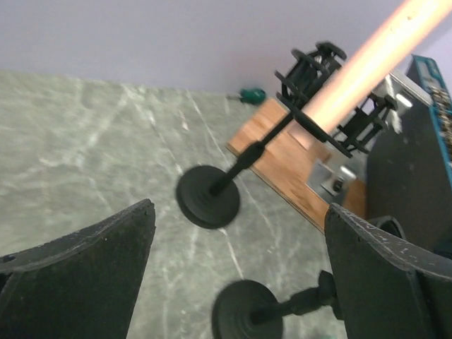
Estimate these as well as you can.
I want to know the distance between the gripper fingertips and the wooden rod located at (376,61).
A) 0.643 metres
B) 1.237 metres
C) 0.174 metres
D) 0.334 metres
C)
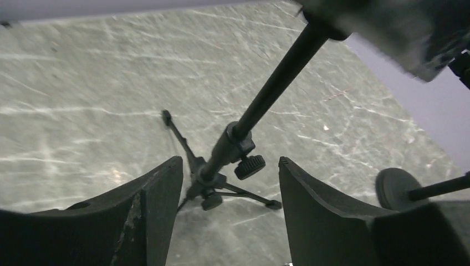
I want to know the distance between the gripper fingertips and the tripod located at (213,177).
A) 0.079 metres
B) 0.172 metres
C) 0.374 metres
A)
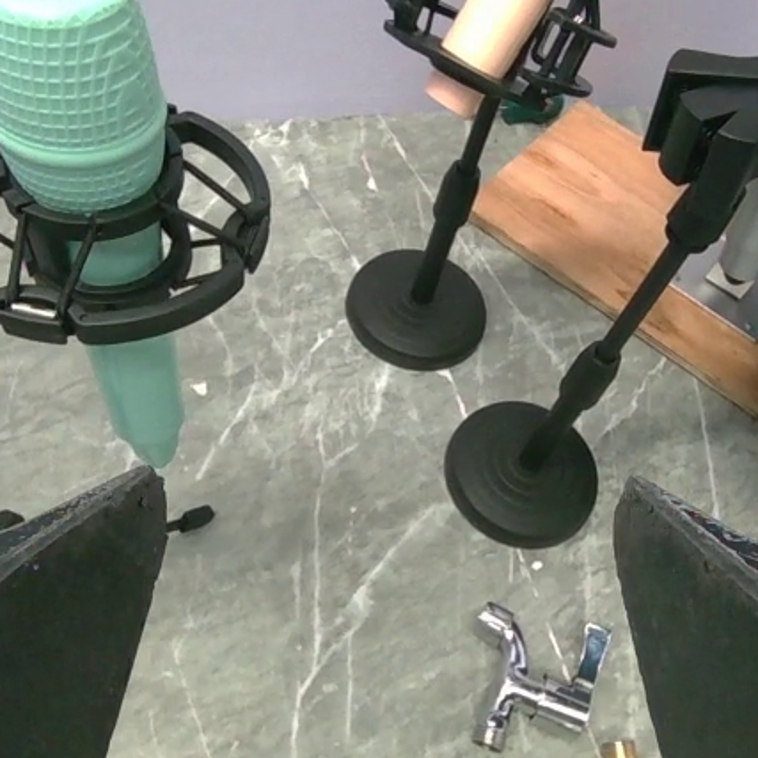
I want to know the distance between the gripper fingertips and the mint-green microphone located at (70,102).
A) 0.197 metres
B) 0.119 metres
B)
